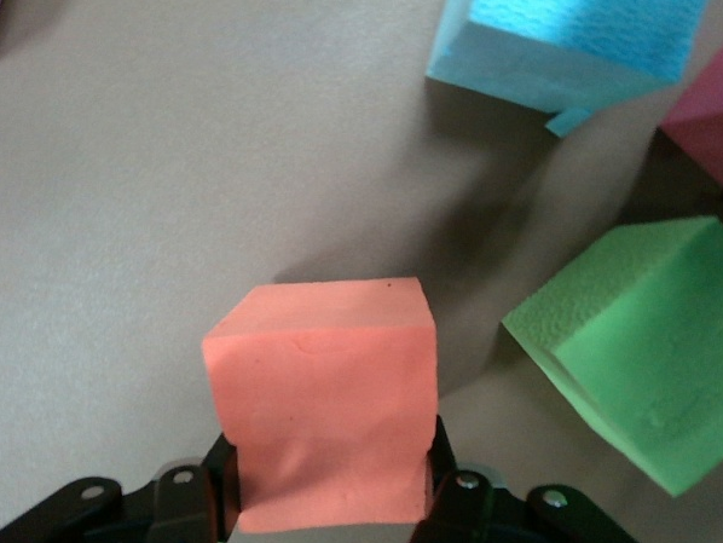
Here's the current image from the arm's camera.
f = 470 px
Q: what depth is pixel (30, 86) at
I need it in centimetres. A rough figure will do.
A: about 17cm
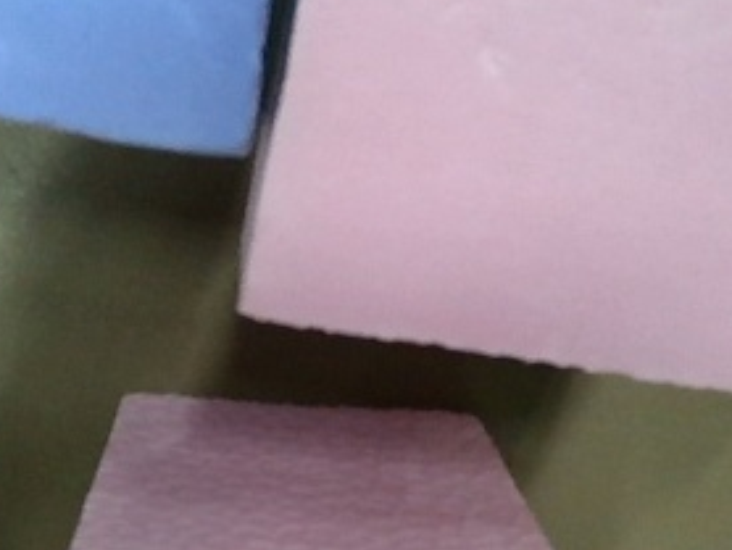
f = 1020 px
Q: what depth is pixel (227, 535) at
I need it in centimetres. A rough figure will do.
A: about 12cm
